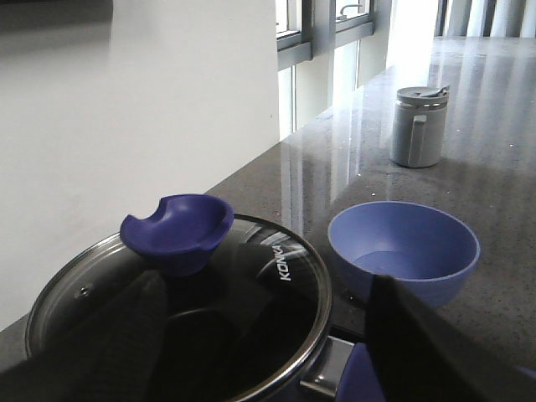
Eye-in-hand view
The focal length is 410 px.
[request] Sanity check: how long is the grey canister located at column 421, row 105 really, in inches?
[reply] It comes to about 5.6 inches.
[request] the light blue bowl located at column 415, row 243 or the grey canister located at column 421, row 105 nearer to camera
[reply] The light blue bowl is closest.
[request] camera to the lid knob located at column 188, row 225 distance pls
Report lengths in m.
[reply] The camera is 0.236 meters from the lid knob located at column 188, row 225.
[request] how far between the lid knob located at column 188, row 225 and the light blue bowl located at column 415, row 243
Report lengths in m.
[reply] It's about 0.333 meters.
